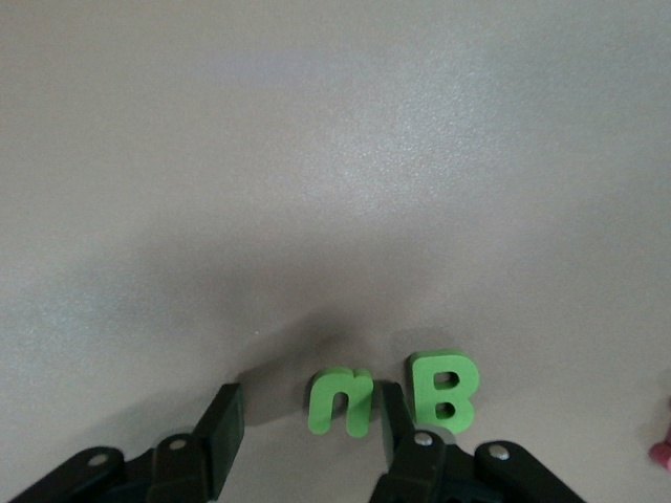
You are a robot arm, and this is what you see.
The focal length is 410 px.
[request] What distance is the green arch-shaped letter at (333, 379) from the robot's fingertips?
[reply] roughly 2.1 cm
